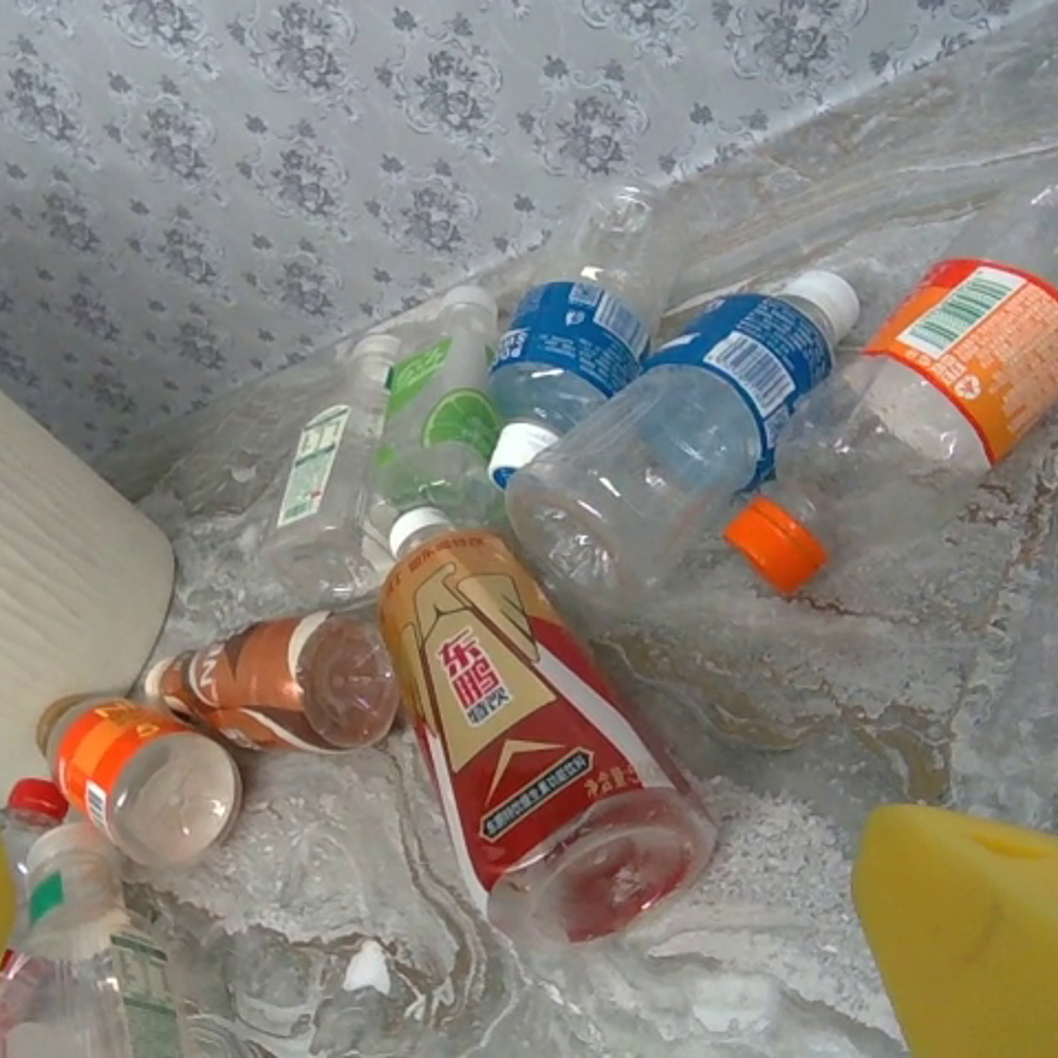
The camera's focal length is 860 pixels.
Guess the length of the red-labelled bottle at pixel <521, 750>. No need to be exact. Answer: around 14 centimeters
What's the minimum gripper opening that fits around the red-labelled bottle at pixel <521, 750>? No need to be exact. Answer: around 6 centimeters
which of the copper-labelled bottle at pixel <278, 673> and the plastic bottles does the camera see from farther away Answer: the copper-labelled bottle
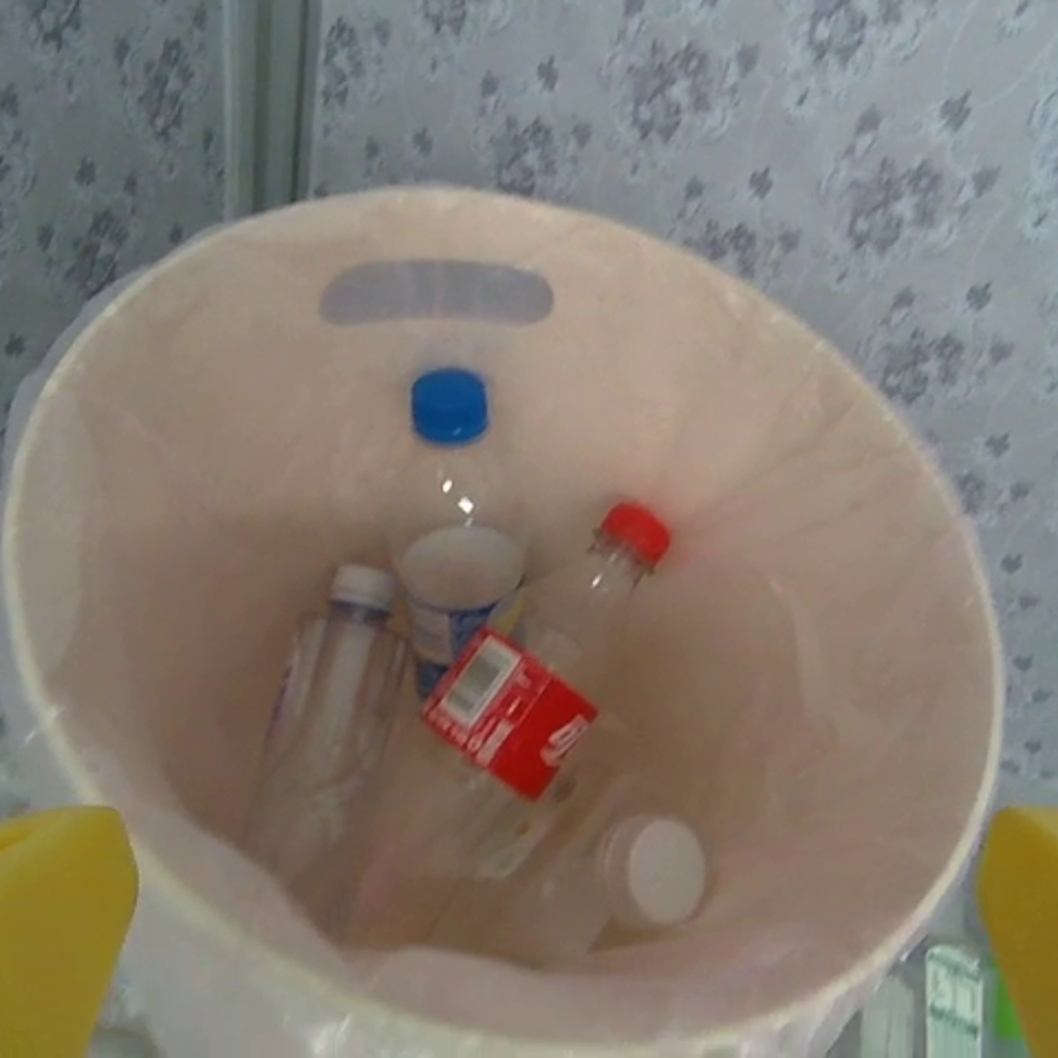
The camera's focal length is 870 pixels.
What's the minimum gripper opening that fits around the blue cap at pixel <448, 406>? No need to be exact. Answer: around 3 centimeters
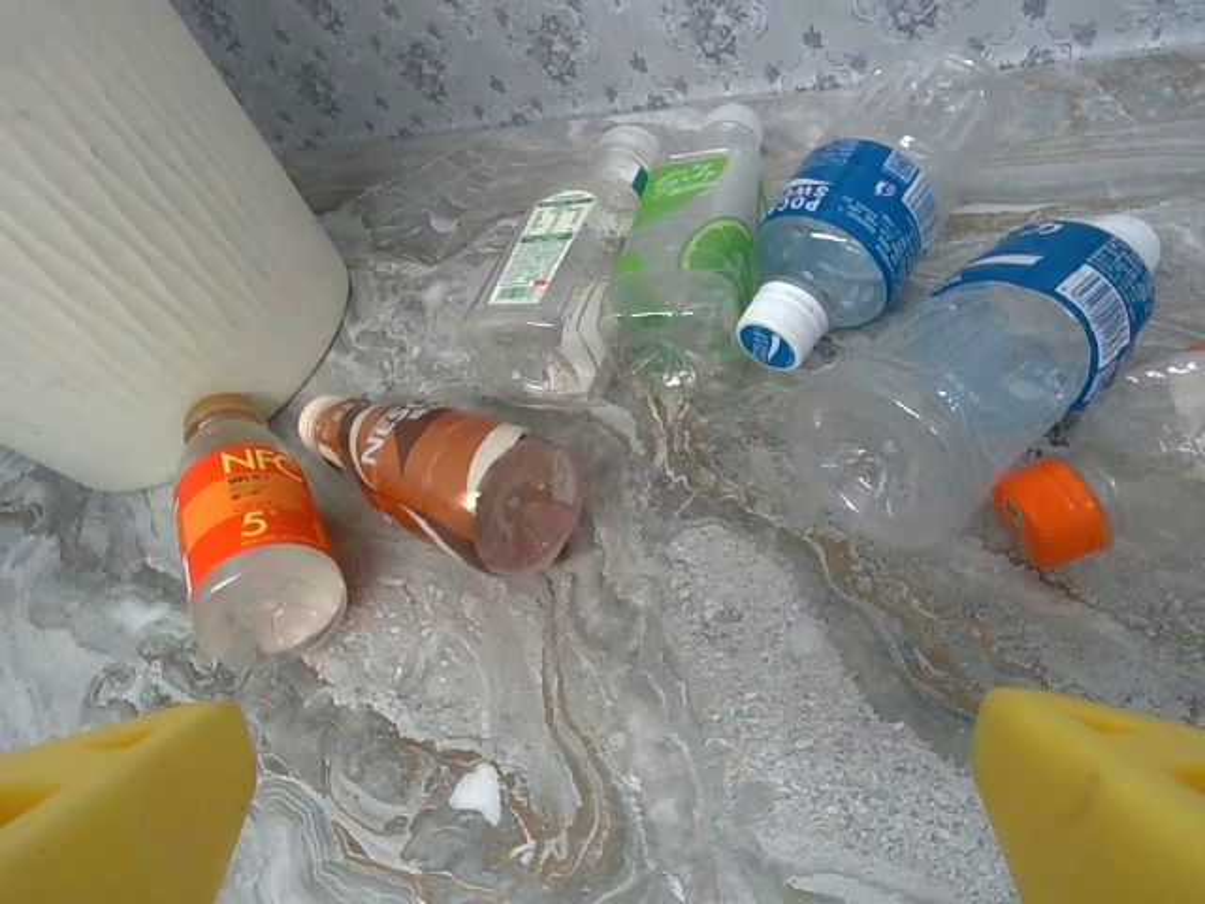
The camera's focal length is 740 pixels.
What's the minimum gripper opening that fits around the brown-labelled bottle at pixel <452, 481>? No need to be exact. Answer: around 5 centimeters
